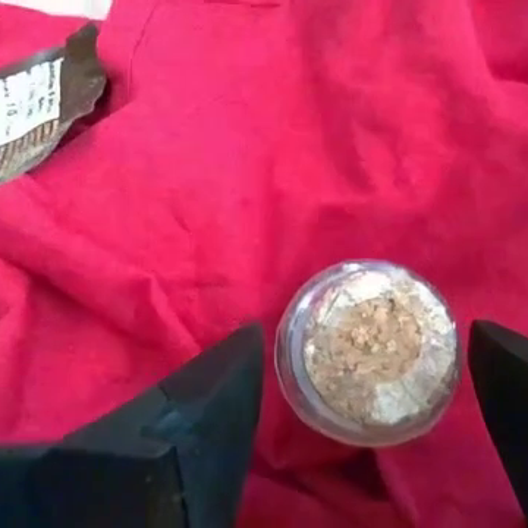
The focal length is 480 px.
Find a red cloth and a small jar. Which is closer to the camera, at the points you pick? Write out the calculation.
Red cloth: pixel (329, 131), depth ≈ 16.5 cm
Small jar: pixel (368, 349), depth ≈ 9.8 cm
Comparison: 9.8 < 16.5
Closer: small jar
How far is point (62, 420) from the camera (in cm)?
13.5
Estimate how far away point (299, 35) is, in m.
0.18
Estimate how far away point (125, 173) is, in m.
0.15
